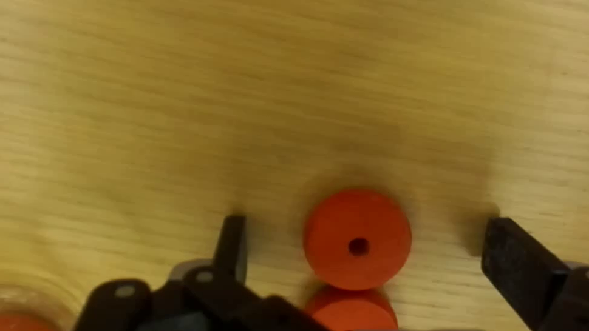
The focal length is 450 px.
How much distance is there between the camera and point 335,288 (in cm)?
16.6

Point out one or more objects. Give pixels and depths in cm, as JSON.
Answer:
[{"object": "orange circle", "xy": [357, 234], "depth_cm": 15.1}]

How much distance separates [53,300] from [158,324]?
0.083m

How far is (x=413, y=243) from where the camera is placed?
0.163 metres

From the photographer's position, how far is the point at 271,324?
0.089 m

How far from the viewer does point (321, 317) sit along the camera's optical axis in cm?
16.1

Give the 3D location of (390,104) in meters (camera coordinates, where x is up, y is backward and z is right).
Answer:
(0.020, -0.144, 0.031)

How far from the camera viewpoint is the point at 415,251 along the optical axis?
16.4cm

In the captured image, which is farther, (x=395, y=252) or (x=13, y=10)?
(x=395, y=252)

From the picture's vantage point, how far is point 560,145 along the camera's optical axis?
5.94 inches

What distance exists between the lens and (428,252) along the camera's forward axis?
0.164 metres

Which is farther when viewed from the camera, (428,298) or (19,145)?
(428,298)

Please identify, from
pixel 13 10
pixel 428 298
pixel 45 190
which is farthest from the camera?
pixel 428 298

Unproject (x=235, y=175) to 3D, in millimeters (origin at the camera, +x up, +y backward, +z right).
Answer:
(-3, -151, -20)

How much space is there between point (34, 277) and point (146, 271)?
42mm

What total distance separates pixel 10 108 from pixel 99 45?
3.7cm

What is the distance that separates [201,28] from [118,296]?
3.12 inches

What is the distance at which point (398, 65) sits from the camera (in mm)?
140
